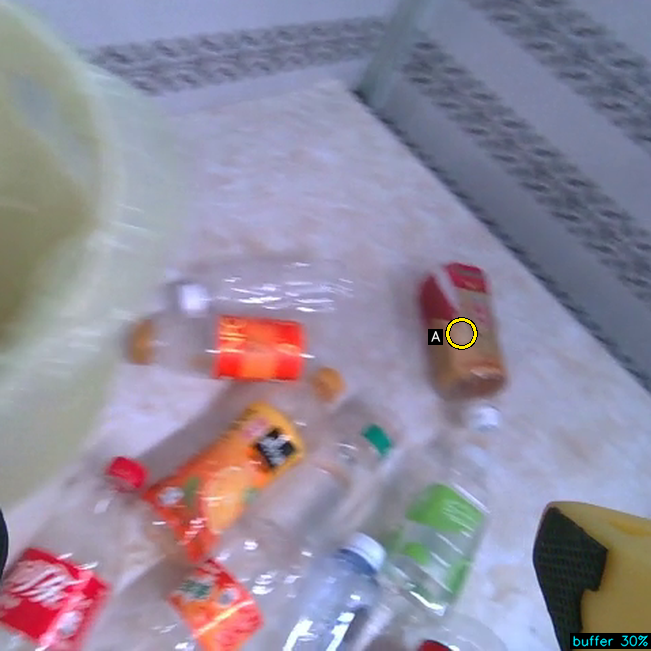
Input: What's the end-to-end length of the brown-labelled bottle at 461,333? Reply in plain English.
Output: around 14.5 cm
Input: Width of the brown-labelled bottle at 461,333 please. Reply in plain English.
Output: Around 6.9 cm, I'd say.
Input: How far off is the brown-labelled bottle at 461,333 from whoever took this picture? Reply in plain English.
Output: Estimated at 53.6 cm.
